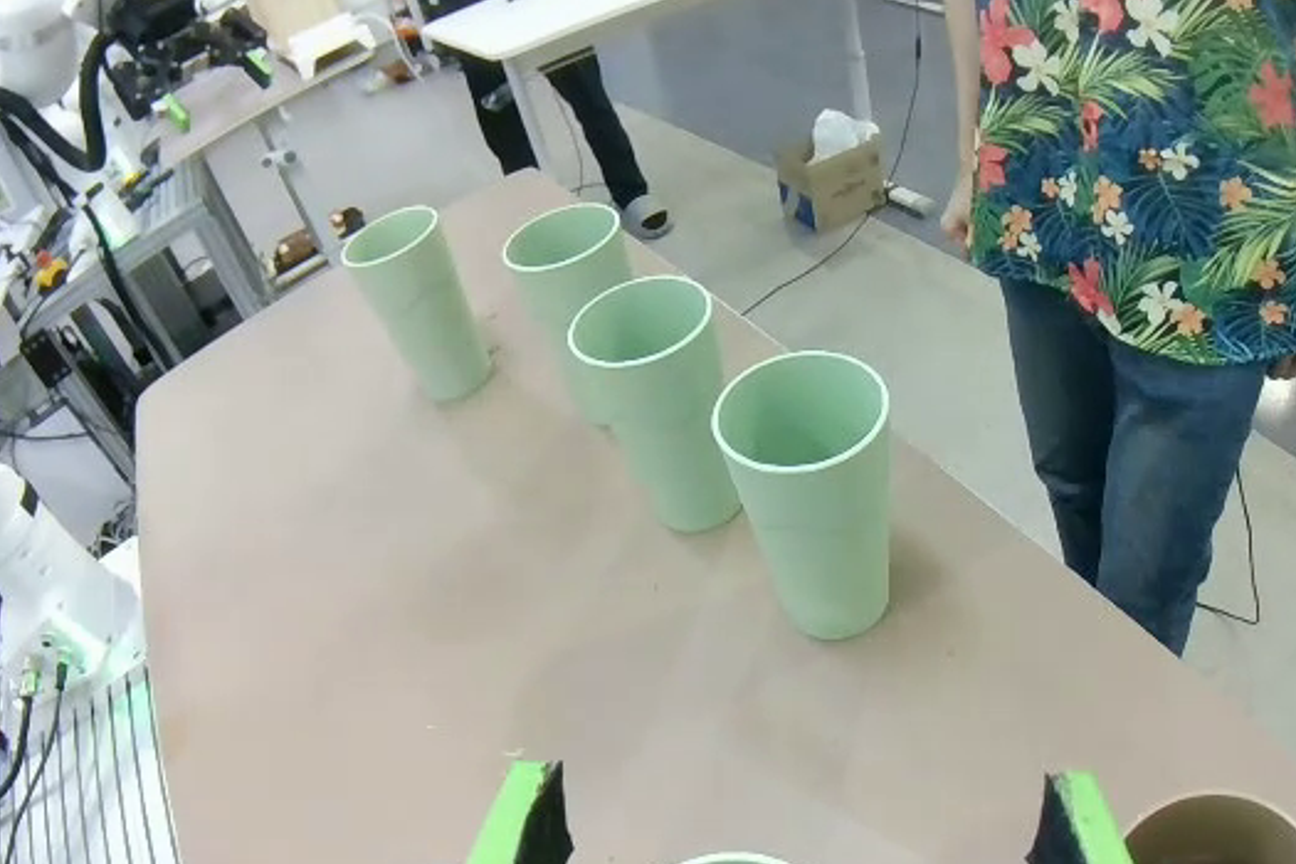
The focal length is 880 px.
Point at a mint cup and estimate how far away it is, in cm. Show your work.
Location: (801, 423)
Opposite edges: (741, 494), (887, 494)
Size in the image = 887 − 741 = 146 px
True size ≈ 7.3 cm
Depth = focal length × true size / size in the image = 880 × 7.3 / 146 = 44.0 cm
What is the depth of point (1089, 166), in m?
0.65
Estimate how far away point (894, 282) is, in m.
2.30
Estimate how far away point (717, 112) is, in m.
3.32
